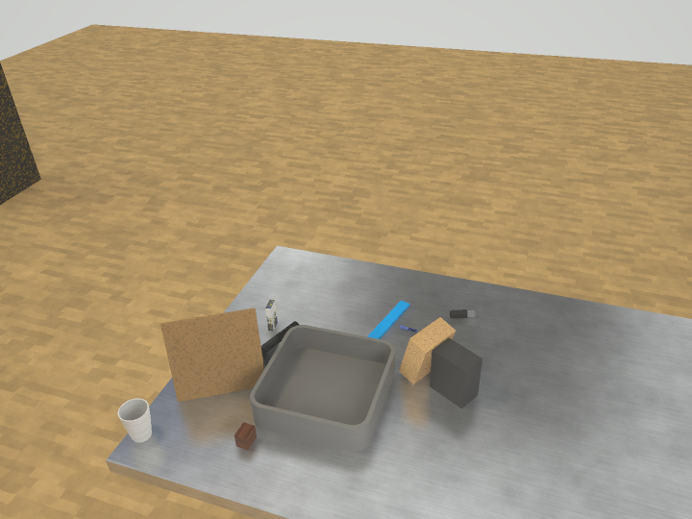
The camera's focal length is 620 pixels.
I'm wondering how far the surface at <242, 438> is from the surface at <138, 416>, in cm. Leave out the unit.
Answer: 18
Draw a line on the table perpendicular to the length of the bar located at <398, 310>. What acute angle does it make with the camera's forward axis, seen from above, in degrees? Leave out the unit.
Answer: 56
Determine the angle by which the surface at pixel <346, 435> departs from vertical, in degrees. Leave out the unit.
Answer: 0
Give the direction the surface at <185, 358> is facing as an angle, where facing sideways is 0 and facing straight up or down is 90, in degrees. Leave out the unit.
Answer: 12
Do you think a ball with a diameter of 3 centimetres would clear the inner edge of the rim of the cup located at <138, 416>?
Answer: Yep
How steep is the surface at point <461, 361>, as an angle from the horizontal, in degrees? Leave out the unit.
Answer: 1
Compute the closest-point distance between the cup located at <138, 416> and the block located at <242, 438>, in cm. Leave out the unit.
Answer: 13
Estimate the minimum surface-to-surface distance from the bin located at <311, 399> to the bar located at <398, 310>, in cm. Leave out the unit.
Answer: 3
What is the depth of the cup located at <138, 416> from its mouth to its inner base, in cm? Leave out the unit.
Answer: 5
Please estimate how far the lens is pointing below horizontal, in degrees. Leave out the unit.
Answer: 35
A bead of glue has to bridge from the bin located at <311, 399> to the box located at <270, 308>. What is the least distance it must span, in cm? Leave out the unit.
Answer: 6
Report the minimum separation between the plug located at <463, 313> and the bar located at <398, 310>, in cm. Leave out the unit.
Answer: 8
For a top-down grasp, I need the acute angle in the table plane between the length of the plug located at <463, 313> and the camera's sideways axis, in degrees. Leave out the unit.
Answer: 1
